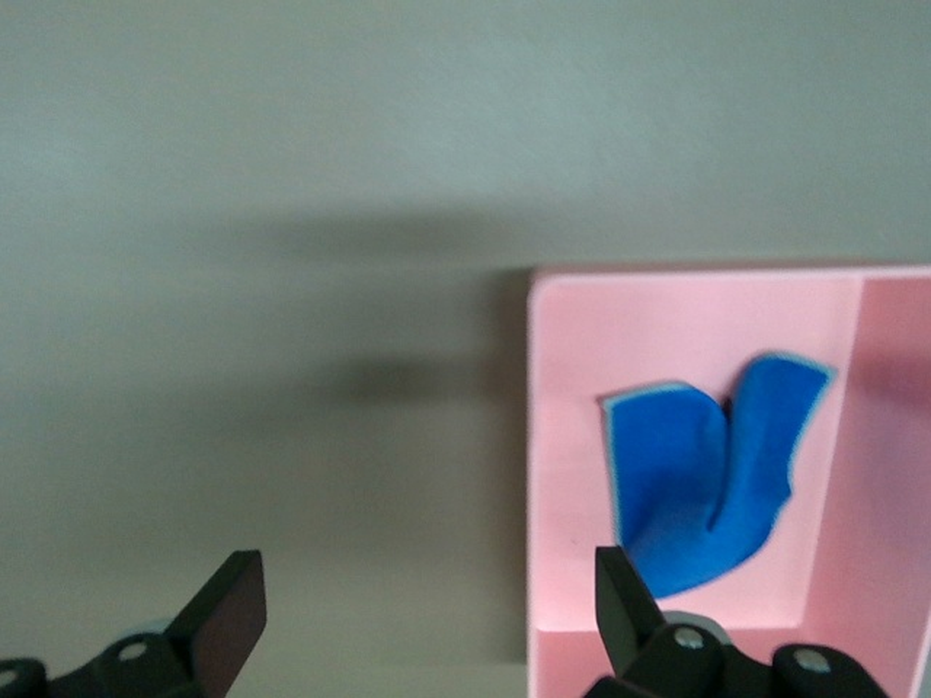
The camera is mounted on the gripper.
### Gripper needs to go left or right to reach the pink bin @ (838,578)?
right

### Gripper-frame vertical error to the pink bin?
down: 13.7 cm

